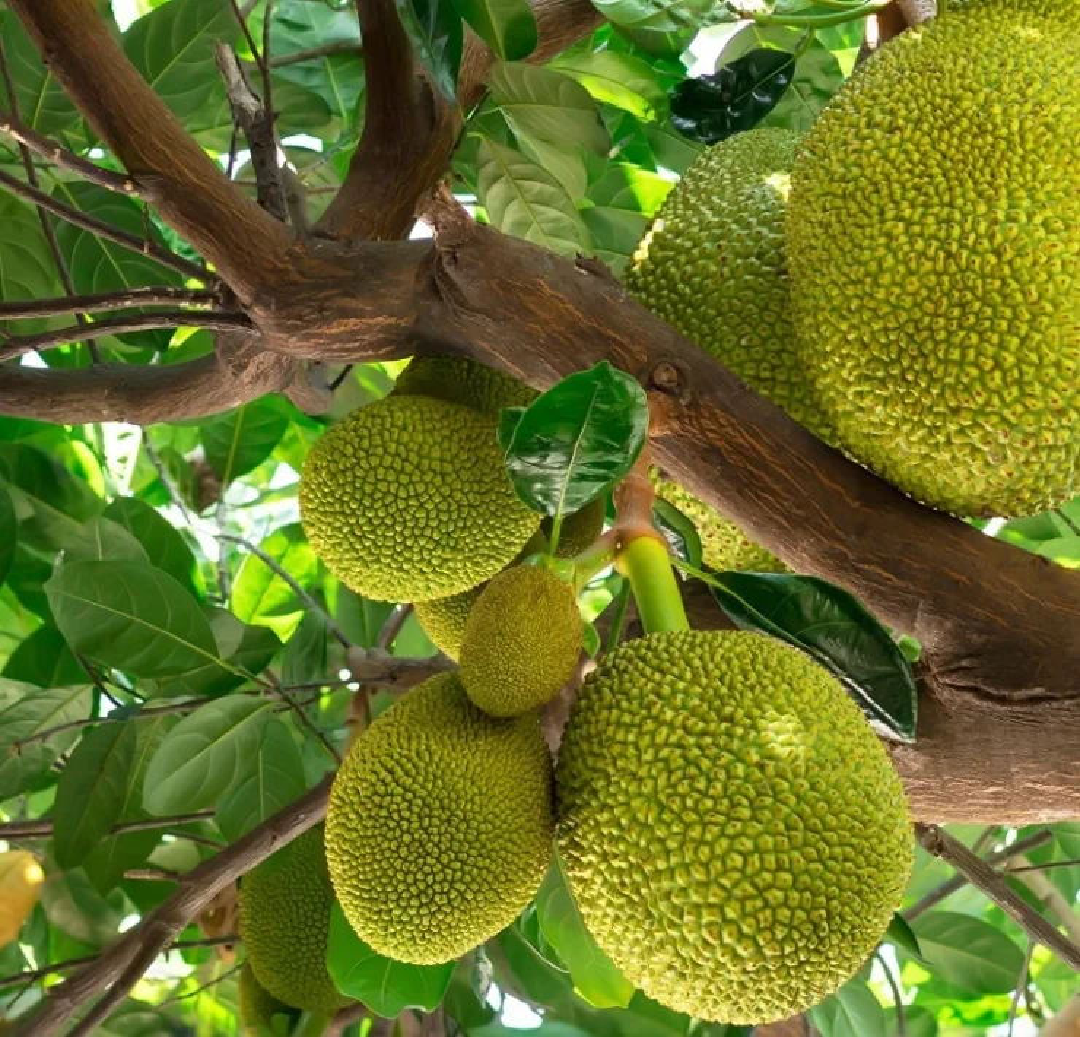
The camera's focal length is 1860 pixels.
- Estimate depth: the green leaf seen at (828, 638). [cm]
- Roughly 126.1 cm from the viewpoint.
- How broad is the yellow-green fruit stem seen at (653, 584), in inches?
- Looks like 1.2 in.
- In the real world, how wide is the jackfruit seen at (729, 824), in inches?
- Approximately 9.6 in.
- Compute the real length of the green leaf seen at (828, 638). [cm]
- Approximately 16.3 cm.
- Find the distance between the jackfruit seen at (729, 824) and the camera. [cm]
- Estimated at 110.4 cm.
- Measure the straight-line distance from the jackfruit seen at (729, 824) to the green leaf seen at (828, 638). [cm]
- Looks like 20.4 cm.
